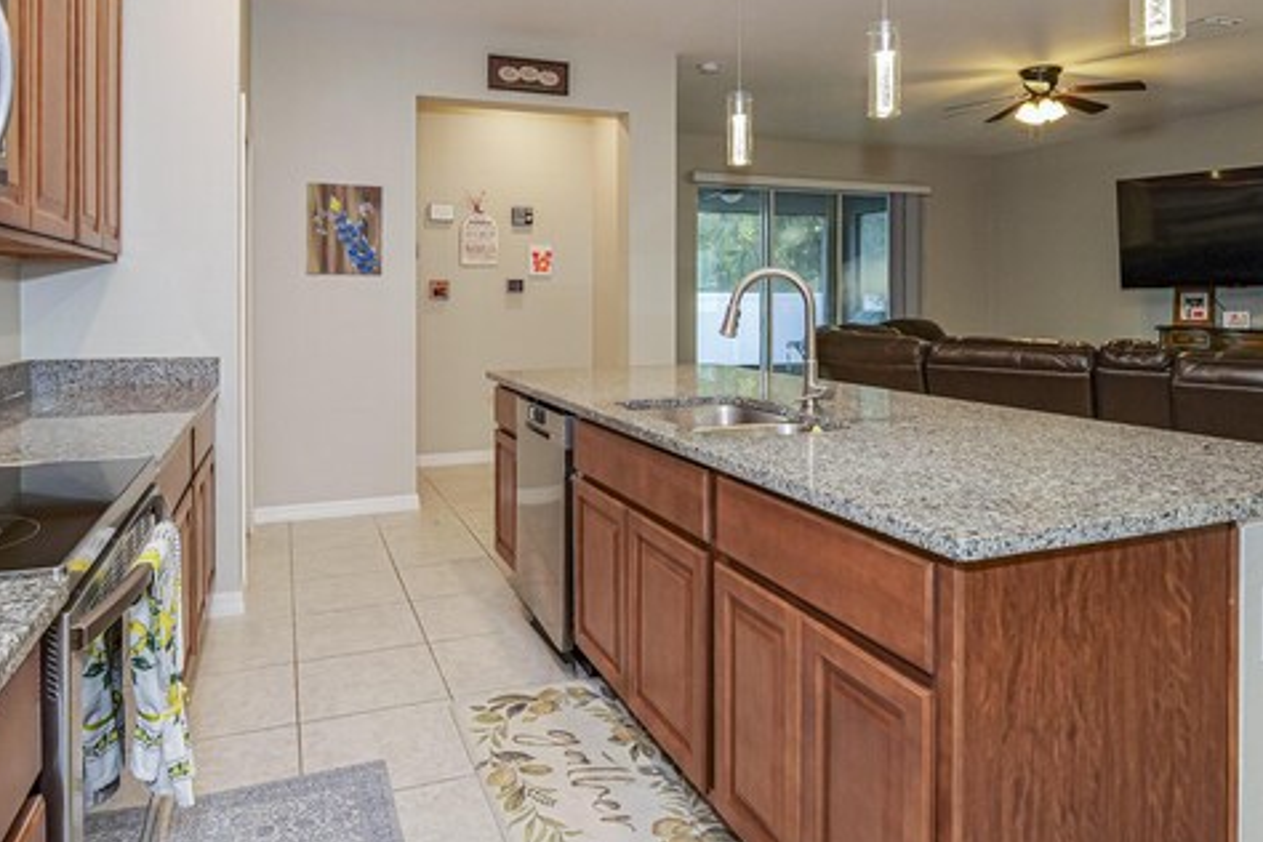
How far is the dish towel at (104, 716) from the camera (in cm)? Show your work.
Edges: (100, 635), (105, 801)
Real span ≈ 22.5 cm
Span in the image = √((105 − 100)² + (801 − 635)²) = 166 px
Focal length ≈ 880 px
Distance = focal length × real span ÷ span in the image = 880 × 22.5 ÷ 166 = 119.3 cm
